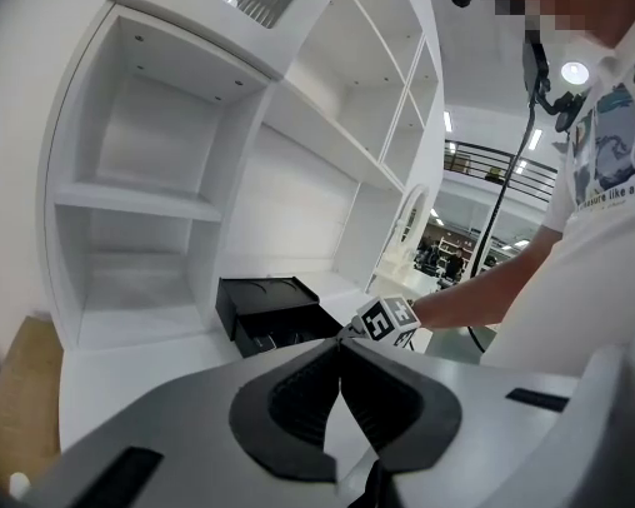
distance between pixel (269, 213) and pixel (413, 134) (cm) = 72.4
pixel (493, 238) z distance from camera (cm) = 330.1
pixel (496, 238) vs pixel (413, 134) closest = pixel (413, 134)
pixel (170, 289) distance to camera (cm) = 42.5
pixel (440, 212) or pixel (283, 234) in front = pixel (283, 234)
